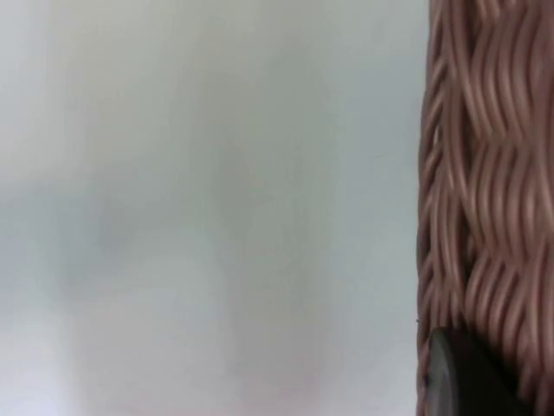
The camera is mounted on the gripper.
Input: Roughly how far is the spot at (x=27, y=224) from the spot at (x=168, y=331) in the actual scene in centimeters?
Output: About 6.1 cm.
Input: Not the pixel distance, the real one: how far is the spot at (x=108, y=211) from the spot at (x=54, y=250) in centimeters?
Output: About 2.1 cm.
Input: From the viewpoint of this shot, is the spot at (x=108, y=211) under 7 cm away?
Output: No.
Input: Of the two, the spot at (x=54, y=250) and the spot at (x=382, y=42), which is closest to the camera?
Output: The spot at (x=54, y=250).
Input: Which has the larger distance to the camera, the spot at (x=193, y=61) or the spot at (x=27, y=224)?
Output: The spot at (x=193, y=61).
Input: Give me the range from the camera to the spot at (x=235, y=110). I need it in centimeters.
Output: About 20.2 cm.
